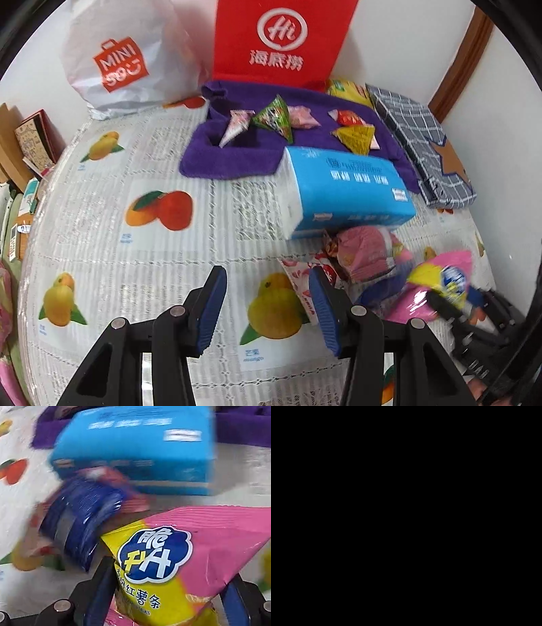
As far as I can tell, the pink-and-yellow sweet-potato-stick bag located at (181, 567) is 9.4 centimeters from the camera.
From the lens, point (254, 600) is about 7.6 centimeters away.
Taking depth into account, the pink-and-yellow sweet-potato-stick bag located at (181, 567) and point (81, 530) are 7.4 centimeters apart.
The camera's distance to point (194, 451) is greater than its distance to point (168, 522) by 5.9 centimeters.
A string stretched from point (194, 451) to point (142, 533) would measure 9.6 centimeters.
Depth-wise, of point (81, 530) and point (98, 594), the nearer is point (98, 594).
The depth of point (142, 533) is 11.1 centimeters.
